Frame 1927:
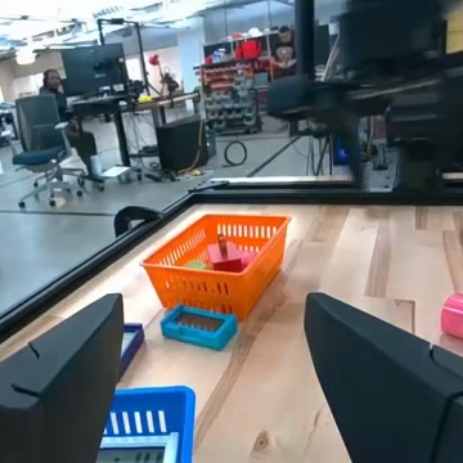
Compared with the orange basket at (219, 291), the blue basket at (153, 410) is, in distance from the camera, closer.
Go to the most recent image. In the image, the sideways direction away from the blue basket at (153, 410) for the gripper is right.
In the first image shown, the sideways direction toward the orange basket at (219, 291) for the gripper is right.
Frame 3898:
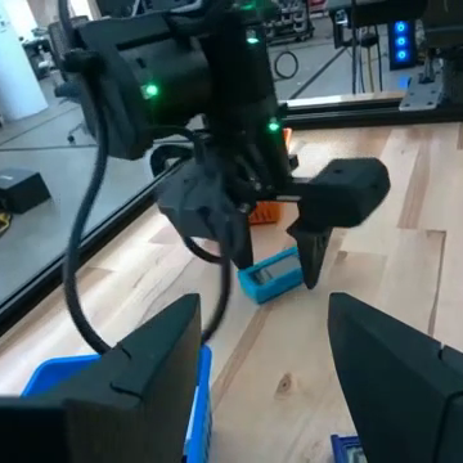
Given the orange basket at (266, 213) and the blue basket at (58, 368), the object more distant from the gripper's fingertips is the orange basket.
